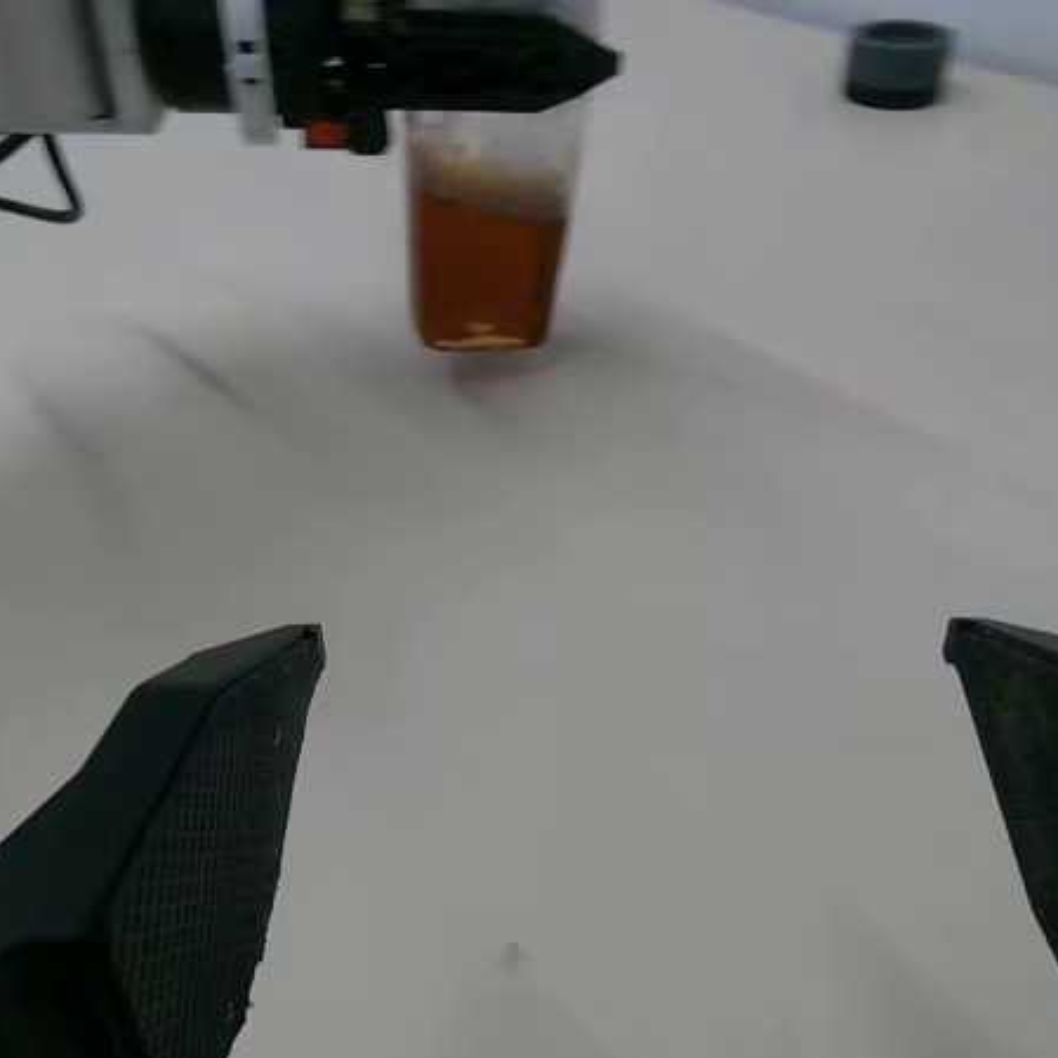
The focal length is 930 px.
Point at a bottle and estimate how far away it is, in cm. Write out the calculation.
Pixel: (491, 175)
Edges: (411, 225), (566, 225)
Apparent span = 566 - 411 = 155 px
Real span ≈ 5.5 cm
Distance = focal length · real span / apparent span = 930 · 5.5 / 155 = 33.0 cm
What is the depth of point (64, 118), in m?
0.274
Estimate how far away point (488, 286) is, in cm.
34.1
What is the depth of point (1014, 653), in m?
0.090
